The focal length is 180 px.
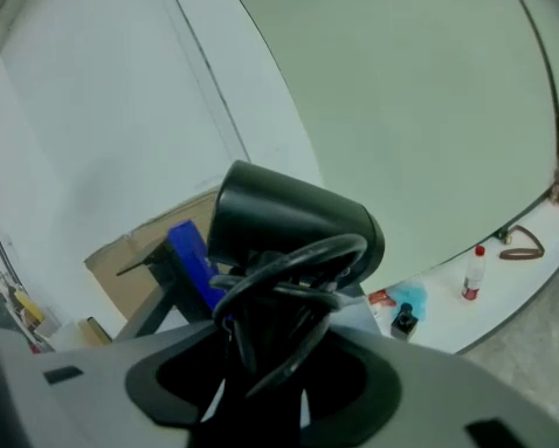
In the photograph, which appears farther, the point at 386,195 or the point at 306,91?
the point at 386,195

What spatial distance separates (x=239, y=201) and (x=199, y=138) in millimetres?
239

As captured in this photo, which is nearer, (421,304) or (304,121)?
(304,121)

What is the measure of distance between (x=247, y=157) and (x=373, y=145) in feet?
1.14

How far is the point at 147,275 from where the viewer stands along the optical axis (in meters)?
0.33

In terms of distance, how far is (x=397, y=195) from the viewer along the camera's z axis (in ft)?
1.50

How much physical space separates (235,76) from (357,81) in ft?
1.09

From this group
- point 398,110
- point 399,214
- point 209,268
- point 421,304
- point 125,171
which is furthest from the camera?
point 421,304

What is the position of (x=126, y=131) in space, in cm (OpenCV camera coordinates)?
(-30.0, -19.2, 25.9)

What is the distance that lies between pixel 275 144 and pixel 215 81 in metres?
0.14

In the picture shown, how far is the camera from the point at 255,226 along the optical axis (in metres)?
0.11

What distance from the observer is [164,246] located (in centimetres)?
19.6

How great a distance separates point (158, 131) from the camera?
0.865ft

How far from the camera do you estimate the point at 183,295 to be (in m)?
0.22

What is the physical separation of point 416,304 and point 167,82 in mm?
954

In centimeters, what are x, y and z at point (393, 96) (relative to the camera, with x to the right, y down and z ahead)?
(30.4, -33.5, 37.3)

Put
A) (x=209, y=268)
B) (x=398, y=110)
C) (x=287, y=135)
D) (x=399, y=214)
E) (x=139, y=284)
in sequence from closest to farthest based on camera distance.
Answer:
1. (x=209, y=268)
2. (x=287, y=135)
3. (x=139, y=284)
4. (x=398, y=110)
5. (x=399, y=214)

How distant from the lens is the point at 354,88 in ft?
1.22

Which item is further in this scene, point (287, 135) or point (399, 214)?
point (399, 214)

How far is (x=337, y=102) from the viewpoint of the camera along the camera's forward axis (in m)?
0.39

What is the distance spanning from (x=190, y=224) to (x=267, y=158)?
145 mm

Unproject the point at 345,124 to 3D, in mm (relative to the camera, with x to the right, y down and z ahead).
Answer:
(167, -248, 404)

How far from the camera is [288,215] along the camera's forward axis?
111 mm
